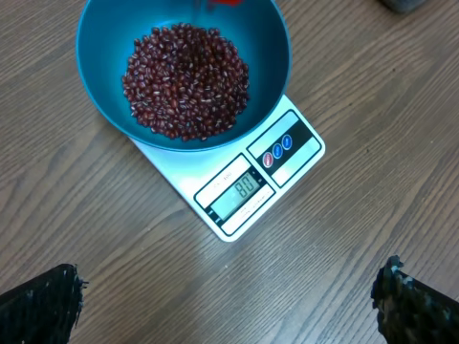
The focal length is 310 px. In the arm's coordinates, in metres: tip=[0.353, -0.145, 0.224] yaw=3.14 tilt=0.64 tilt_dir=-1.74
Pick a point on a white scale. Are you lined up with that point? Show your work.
White scale: at (232, 180)
Where the gripper would land if it went straight down: (203, 243)
Offset right in the picture ≈ 0.028 m
Offset up in the picture ≈ 0.064 m
Picture right, in the arm's axes = (cos(yaw), sin(yaw)) = (cos(3.14), sin(3.14)) = (-1.000, 0.002)
Picture up, in the arm's axes = (-sin(yaw), cos(yaw)) = (-0.002, -1.000)
Move = offset right · picture right + offset up · picture up = 0.028 · (-1.000, 0.002) + 0.064 · (-0.002, -1.000) = (-0.028, -0.064) m
New position = tip + move = (0.353, -0.145) + (-0.028, -0.064) = (0.325, -0.209) m
Distance to move = √((-0.028)² + (-0.064)²) = 0.070 m
Lined up (within 0.02 m)? 0.070 ≥ 0.02, so no
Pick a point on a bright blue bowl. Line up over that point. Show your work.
Bright blue bowl: at (118, 20)
Where the gripper would land if it went straight down: (203, 243)
Offset right in the picture ≈ -0.082 m
Offset up in the picture ≈ 0.194 m
Picture right, in the arm's axes = (cos(yaw), sin(yaw)) = (cos(3.14), sin(3.14)) = (-1.000, 0.002)
Picture up, in the arm's axes = (-sin(yaw), cos(yaw)) = (-0.002, -1.000)
Move = offset right · picture right + offset up · picture up = -0.082 · (-1.000, 0.002) + 0.194 · (-0.002, -1.000) = (0.082, -0.194) m
New position = tip + move = (0.353, -0.145) + (0.082, -0.194) = (0.435, -0.339) m
Distance to move = √(0.082² + (-0.194)²) = 0.211 m
Lined up before moving (within 0.02 m)? 0.211 ≥ 0.02, so no
